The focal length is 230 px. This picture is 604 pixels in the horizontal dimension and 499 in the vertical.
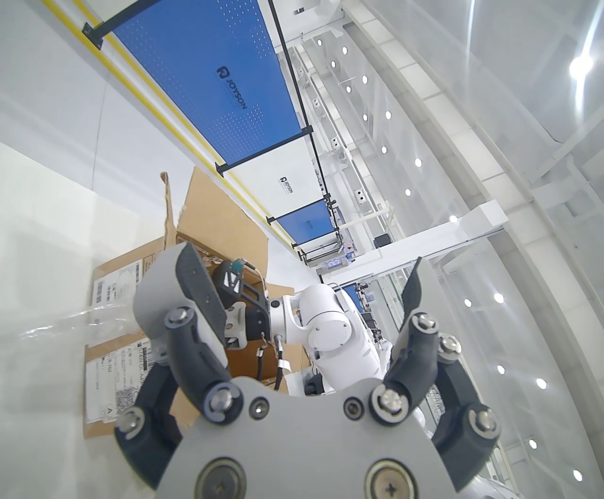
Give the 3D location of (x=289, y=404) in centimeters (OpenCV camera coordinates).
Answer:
(-0.5, 4.3, 6.1)

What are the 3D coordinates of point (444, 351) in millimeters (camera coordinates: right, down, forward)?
(49, 36, 79)

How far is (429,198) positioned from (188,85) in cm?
596.2

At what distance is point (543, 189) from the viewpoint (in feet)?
12.613

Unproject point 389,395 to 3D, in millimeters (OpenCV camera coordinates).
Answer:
(22, 40, 61)

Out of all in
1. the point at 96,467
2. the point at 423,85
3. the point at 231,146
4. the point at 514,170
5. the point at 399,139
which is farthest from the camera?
the point at 399,139

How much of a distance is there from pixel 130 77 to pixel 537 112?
5800 millimetres

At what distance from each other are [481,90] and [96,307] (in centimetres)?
661.0

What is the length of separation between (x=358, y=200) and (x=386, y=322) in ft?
12.147

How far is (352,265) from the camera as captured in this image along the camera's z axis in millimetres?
5827

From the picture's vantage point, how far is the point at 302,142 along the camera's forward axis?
2552mm

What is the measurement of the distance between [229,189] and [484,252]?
19.294ft

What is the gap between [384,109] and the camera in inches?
262.94

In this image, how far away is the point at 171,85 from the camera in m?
1.719

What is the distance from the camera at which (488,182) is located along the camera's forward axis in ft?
14.959

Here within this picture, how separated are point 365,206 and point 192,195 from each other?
6.952m

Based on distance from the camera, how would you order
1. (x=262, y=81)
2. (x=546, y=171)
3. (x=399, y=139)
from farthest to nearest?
(x=399, y=139)
(x=546, y=171)
(x=262, y=81)

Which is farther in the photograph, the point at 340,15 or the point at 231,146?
the point at 340,15

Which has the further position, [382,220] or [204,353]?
[382,220]

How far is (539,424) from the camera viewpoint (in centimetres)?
427.6

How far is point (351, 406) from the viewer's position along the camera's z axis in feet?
0.205

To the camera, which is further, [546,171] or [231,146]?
[546,171]

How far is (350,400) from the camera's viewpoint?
0.063 m
